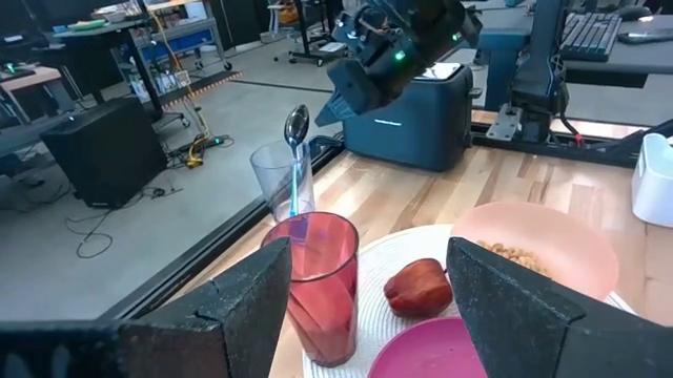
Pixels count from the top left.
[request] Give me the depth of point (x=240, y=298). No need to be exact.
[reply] 66 millimetres
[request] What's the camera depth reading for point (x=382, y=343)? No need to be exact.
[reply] 385 millimetres
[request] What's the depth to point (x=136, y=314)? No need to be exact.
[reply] 451 millimetres
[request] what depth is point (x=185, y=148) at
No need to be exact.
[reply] 2948 millimetres
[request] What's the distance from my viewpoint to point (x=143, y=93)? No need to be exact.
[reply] 3503 millimetres
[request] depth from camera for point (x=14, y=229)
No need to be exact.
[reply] 2241 millimetres
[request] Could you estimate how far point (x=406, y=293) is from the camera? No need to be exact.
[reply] 378 millimetres
